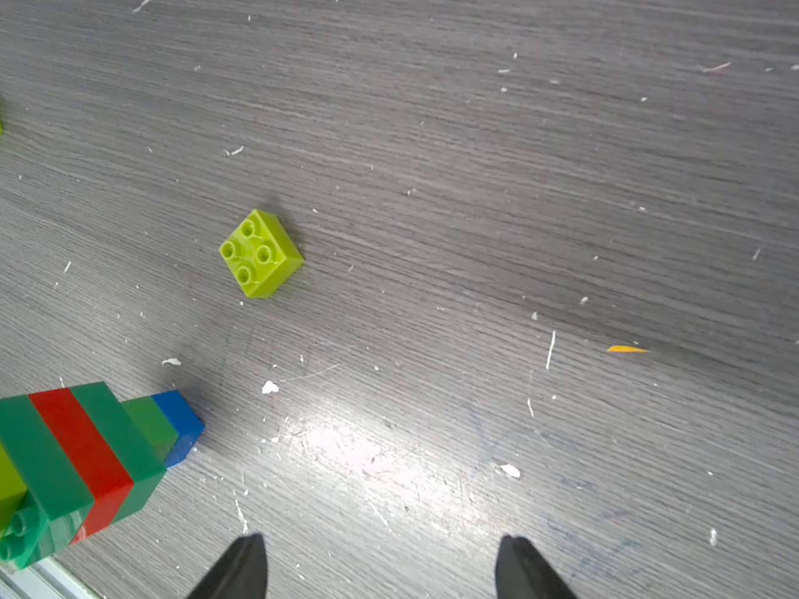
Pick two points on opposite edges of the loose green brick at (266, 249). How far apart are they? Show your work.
Real size: about 3.5 cm
Edge pixels: (232, 272), (288, 235)
Size in the image = sqrt((288 - 232)^2 + (272 - 235)^2) = 67 px
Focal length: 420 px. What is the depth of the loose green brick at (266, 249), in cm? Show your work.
Depth = focal length * real size / size in the image = 420 * 3.5 / 67 = 21.9 cm
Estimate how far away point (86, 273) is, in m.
0.302
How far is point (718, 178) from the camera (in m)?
0.166
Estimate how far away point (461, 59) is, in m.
0.201
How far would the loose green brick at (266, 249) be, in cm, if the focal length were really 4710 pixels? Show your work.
Depth = focal length * real size / size in the image = 4710 * 3.5 / 67 = 246.0 cm
